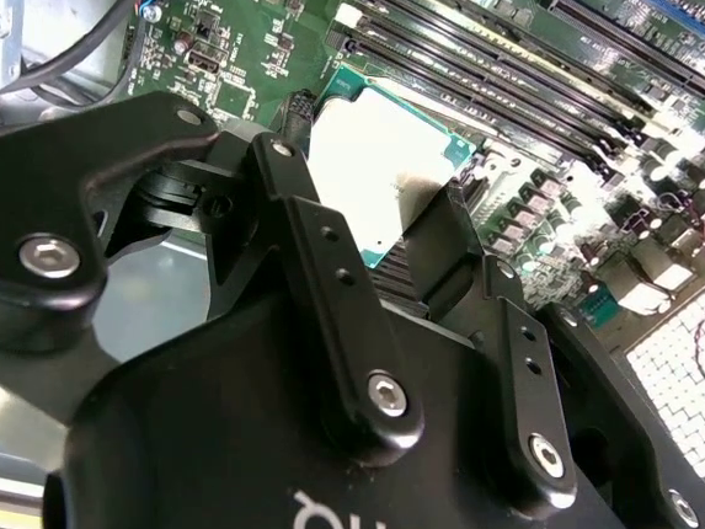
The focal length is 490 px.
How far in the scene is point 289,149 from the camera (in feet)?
0.39

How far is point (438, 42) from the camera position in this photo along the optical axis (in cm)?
20.8

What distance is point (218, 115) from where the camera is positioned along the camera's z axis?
22.9 cm

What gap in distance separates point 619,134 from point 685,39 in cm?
4.5

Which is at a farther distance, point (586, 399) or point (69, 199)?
point (586, 399)

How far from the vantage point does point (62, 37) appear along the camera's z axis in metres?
0.22

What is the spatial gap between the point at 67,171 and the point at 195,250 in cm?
20.3

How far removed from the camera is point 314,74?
218mm

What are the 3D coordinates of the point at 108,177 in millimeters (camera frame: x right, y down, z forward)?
(-41, -15, 81)

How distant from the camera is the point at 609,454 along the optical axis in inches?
4.02

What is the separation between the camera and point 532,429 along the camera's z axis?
0.263 ft

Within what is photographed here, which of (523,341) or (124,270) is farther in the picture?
(124,270)

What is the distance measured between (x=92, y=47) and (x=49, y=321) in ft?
0.46

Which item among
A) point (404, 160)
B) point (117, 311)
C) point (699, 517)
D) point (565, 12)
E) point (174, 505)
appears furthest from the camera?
point (117, 311)

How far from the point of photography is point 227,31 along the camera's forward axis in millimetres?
206

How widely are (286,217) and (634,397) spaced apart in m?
0.09

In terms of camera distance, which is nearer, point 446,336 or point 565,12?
point 446,336

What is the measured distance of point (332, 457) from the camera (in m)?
0.07

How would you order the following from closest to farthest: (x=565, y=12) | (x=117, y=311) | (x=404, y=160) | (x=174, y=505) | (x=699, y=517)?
(x=174, y=505), (x=699, y=517), (x=404, y=160), (x=565, y=12), (x=117, y=311)

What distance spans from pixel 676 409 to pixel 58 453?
28.7cm

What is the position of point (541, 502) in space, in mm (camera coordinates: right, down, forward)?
(28, 35, 72)

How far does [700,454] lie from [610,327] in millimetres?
86

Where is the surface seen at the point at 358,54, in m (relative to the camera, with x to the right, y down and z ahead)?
(0.003, -0.092, 0.212)
